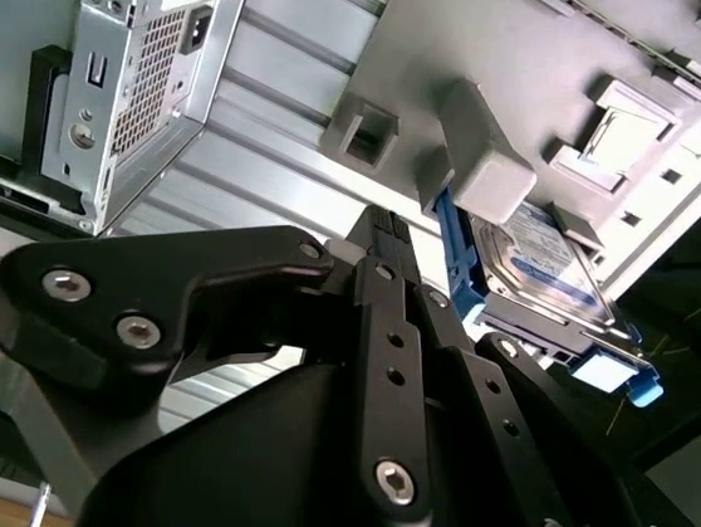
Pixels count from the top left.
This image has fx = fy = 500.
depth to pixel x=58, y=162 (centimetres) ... 19.0
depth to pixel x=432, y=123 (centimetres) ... 34.2
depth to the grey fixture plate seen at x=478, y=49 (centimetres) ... 31.5
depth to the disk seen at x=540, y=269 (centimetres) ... 27.3
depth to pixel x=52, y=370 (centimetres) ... 6.9
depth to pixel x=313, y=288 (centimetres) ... 11.4
